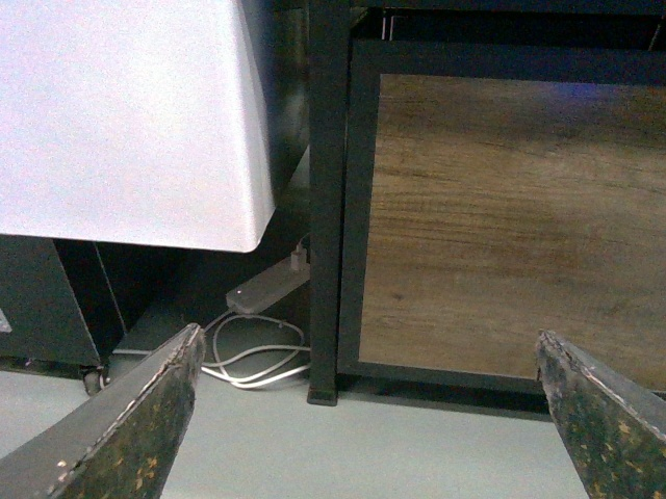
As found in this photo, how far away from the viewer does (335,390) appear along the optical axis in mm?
709

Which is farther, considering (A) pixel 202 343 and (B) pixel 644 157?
(B) pixel 644 157

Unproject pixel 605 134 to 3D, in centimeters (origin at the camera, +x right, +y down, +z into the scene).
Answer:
(27.1, -11.8, 40.7)

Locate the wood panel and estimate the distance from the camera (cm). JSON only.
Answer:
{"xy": [509, 218], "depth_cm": 46.5}

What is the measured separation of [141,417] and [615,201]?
505 mm

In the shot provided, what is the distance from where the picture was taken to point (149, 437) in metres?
0.08

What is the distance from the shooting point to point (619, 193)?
0.43 meters

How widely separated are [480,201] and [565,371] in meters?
0.40

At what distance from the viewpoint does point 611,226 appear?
0.45 metres

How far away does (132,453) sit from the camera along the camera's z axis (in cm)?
7.1

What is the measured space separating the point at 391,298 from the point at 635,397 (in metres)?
0.48

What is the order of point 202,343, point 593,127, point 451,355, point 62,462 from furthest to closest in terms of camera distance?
point 451,355
point 593,127
point 202,343
point 62,462

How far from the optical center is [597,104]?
39.6cm

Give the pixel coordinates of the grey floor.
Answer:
(343, 447)

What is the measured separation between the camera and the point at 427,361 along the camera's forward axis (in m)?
0.61

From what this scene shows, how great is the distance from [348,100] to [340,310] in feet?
0.93

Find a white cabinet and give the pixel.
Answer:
[125, 115]

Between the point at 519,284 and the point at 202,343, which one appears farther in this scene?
the point at 519,284

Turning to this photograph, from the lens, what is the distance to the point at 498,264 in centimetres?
49.8

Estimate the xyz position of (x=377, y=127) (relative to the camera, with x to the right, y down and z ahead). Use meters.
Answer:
(0.047, -0.132, 0.433)
